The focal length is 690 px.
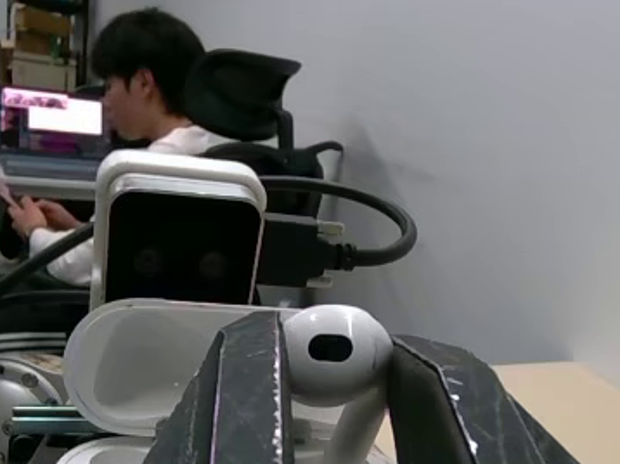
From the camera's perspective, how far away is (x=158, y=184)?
0.589 ft

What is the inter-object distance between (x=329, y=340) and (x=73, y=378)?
7.4 cm

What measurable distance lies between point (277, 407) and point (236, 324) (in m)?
0.021

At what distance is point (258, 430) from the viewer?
0.213 ft

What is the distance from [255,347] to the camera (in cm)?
8.1

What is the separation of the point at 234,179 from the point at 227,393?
0.407 feet

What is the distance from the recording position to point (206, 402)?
0.070 metres

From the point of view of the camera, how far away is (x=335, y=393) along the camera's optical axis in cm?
9.3

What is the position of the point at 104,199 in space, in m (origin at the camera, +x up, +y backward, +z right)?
(0.008, -0.180, -0.054)

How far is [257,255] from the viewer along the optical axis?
19.7cm

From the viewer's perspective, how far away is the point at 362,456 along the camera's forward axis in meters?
0.104

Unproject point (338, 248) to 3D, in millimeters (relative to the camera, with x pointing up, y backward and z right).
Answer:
(-6, -226, 10)

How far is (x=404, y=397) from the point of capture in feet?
0.284

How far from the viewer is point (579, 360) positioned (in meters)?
0.865

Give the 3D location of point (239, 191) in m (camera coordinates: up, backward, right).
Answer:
(0.011, -0.188, -0.019)
